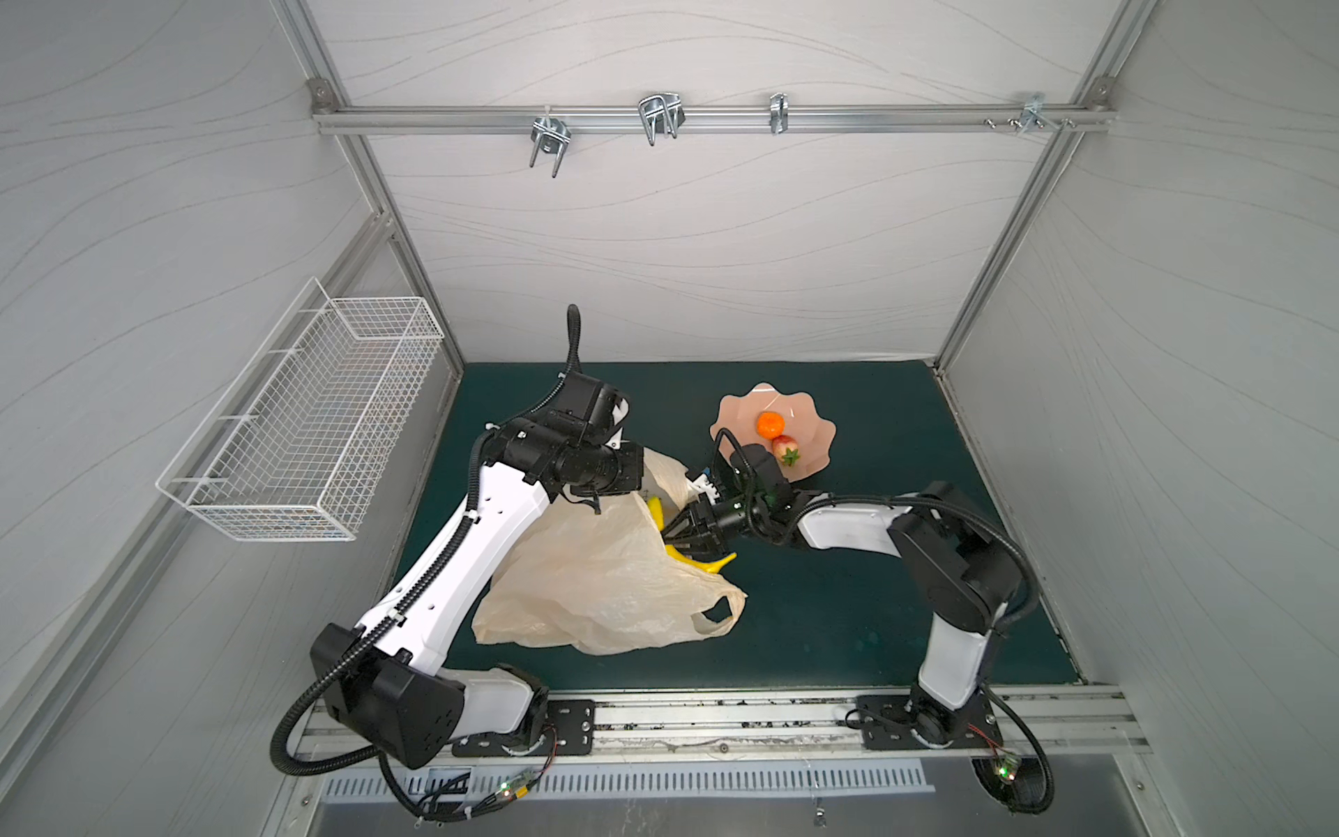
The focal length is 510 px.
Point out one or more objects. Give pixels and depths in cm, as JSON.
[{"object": "white wire basket", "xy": [321, 410], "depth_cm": 73.6}]
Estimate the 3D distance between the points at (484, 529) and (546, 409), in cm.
16.4
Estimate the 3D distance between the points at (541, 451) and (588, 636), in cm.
40.0
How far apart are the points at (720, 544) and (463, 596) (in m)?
0.44
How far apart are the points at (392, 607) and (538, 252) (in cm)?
80.5
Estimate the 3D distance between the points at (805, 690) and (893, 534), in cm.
40.9
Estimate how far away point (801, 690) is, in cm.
79.1
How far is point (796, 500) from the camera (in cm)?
75.8
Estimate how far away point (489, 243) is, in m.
1.03
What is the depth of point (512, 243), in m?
1.02
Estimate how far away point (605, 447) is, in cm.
66.8
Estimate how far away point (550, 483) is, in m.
0.50
